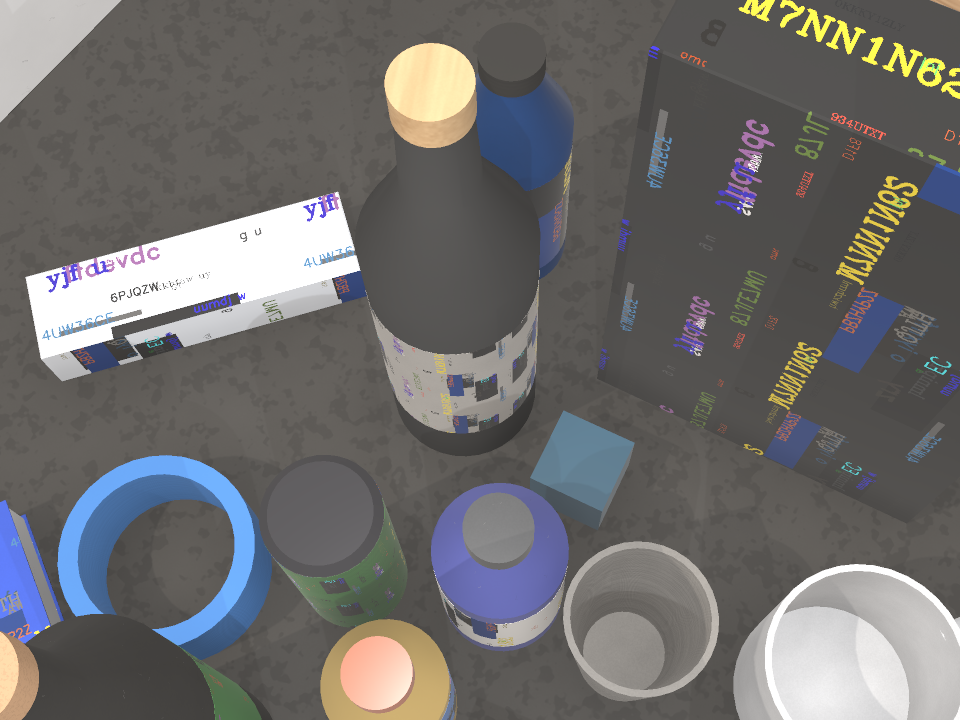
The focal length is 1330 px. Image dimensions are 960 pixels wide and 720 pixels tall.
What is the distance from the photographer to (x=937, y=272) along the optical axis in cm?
46.3

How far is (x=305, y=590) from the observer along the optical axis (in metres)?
0.59

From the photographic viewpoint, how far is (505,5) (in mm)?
806

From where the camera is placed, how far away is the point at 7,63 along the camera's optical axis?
0.98 meters

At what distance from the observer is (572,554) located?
0.69 meters

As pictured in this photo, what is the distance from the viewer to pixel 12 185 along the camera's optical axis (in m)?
0.77

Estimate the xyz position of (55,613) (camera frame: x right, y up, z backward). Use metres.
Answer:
(-0.215, -0.128, -0.676)

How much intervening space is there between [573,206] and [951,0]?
295 millimetres

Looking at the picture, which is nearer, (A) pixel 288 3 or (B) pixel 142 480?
(B) pixel 142 480

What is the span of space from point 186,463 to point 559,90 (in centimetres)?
25.6

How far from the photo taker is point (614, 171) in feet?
2.51

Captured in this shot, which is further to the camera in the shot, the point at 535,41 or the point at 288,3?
the point at 288,3

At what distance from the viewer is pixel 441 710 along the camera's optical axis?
579 millimetres

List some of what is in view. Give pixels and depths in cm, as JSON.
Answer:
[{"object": "box", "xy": [194, 287], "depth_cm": 70.6}, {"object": "cup", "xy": [640, 621], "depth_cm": 66.9}]

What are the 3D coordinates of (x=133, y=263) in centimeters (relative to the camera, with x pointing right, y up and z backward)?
(-18.5, 5.1, -71.2)

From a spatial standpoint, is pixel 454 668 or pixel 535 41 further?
pixel 454 668

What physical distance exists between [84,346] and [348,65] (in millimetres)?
233

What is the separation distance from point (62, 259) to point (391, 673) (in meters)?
0.34
